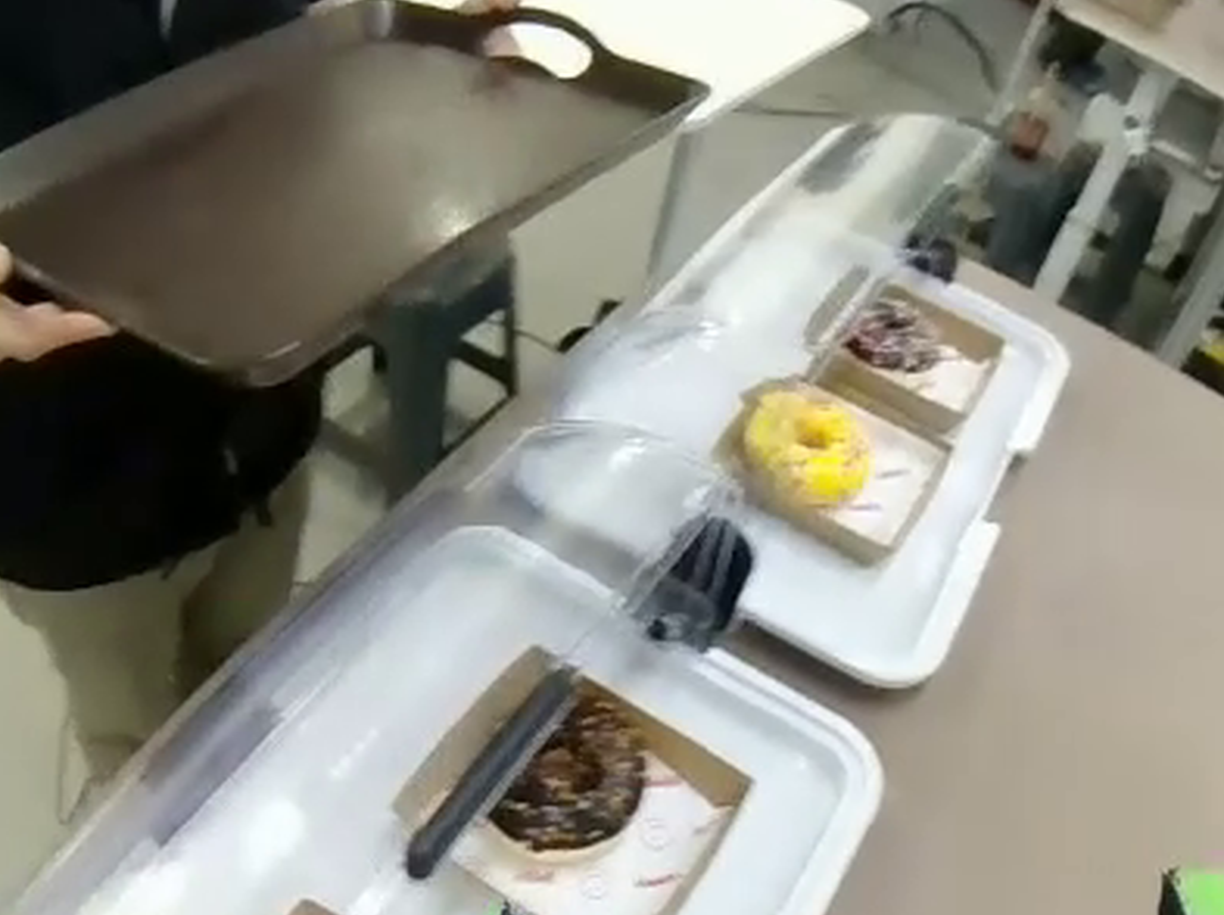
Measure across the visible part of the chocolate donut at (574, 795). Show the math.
True size ≈ 8.7 cm
Edge pixels: (531, 852), (634, 723)
Size in the image = √((634 − 531)² + (852 − 723)²) = 165 px
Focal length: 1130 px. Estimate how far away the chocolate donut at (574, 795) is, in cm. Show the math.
Depth = focal length × true size / size in the image = 1130 × 8.7 / 165 = 59.6 cm
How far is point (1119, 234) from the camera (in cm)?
261.3
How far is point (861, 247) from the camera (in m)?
0.713
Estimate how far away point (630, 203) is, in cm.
258.7
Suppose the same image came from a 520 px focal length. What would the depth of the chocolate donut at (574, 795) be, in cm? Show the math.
Depth = focal length × true size / size in the image = 520 × 8.7 / 165 = 27.4 cm
